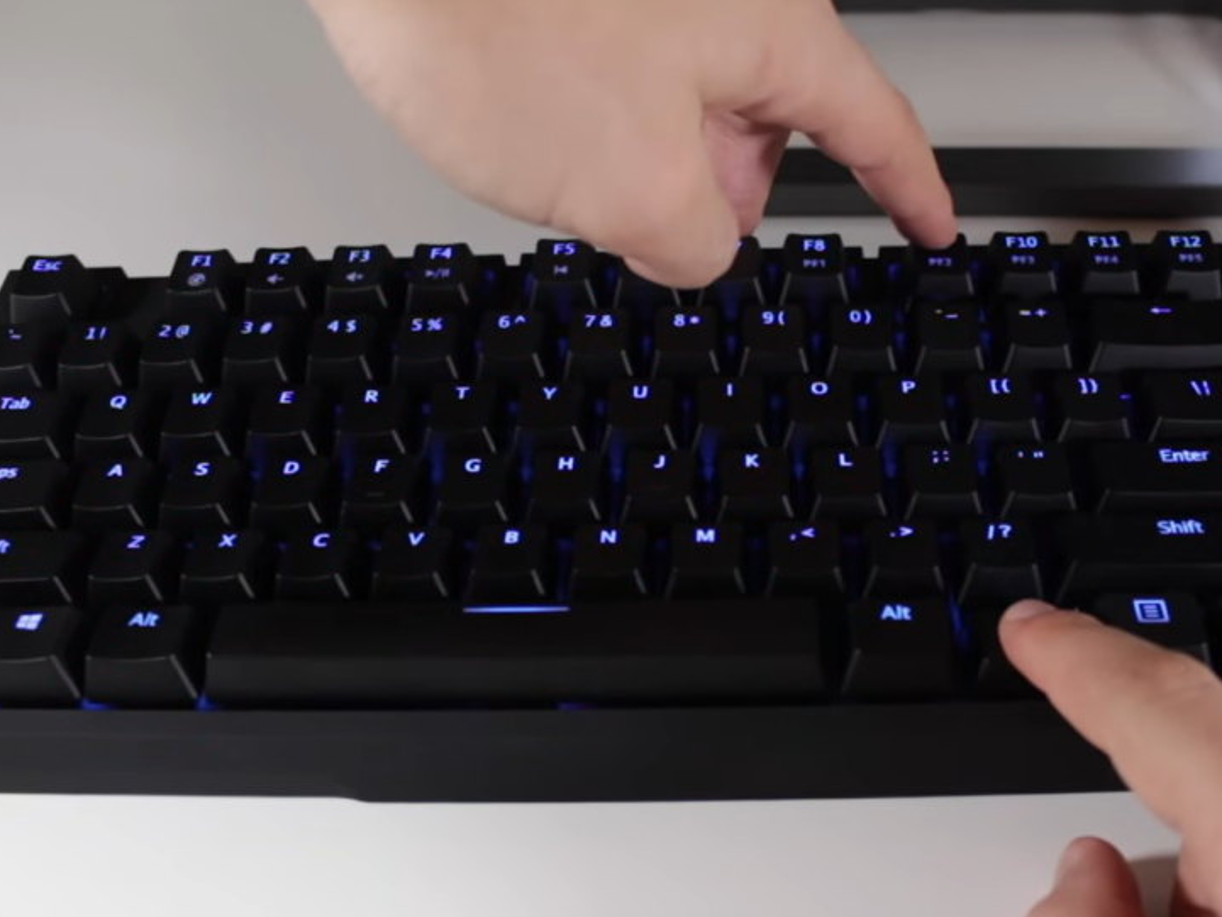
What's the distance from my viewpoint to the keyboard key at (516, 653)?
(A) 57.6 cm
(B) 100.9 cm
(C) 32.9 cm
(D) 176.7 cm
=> (C) 32.9 cm
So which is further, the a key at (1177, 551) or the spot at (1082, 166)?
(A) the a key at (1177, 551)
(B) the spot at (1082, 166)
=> (B) the spot at (1082, 166)
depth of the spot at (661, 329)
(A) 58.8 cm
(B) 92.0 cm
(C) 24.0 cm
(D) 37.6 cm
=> (D) 37.6 cm
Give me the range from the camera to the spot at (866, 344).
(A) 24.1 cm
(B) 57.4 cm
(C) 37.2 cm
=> (C) 37.2 cm
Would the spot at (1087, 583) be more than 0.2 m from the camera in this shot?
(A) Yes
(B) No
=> (A) Yes
